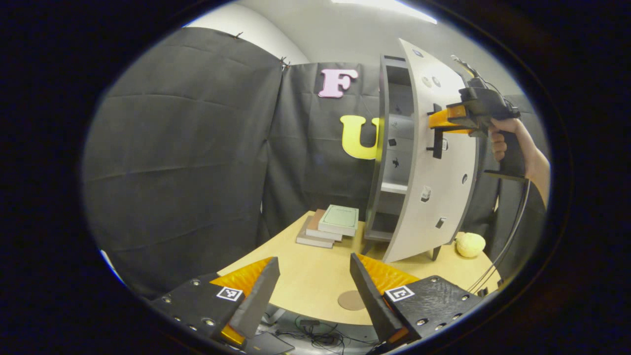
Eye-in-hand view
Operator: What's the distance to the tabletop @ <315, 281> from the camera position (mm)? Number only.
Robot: 422
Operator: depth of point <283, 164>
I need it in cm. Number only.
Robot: 106.4
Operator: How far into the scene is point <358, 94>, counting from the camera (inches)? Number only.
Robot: 35.7
